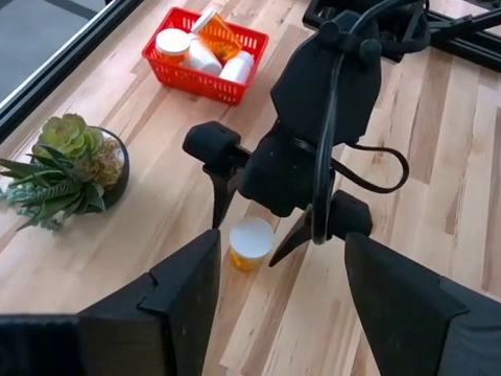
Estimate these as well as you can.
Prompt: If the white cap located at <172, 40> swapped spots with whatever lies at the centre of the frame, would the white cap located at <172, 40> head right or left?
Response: Right

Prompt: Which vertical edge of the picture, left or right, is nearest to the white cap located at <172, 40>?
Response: Left

